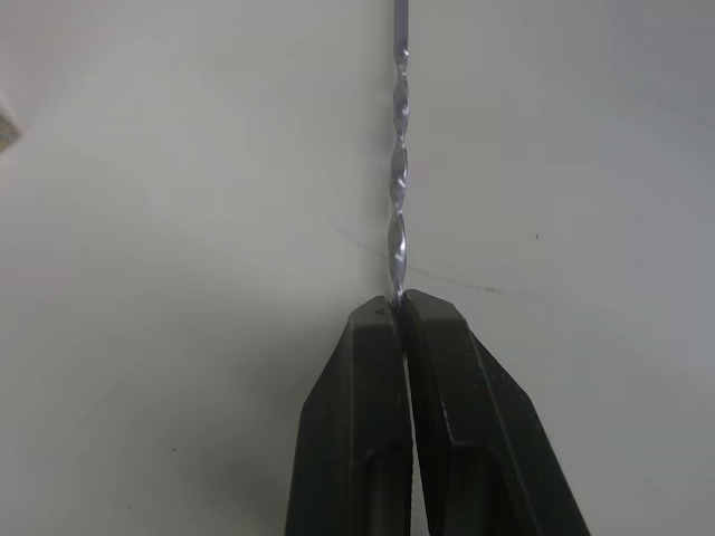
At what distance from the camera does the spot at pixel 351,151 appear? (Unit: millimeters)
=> 112mm
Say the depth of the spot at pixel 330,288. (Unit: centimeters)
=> 10.0cm
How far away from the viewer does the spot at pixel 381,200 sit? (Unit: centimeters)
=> 10.7cm
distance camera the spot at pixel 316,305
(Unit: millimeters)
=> 99mm
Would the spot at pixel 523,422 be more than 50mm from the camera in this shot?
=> yes
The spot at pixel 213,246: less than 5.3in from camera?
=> yes
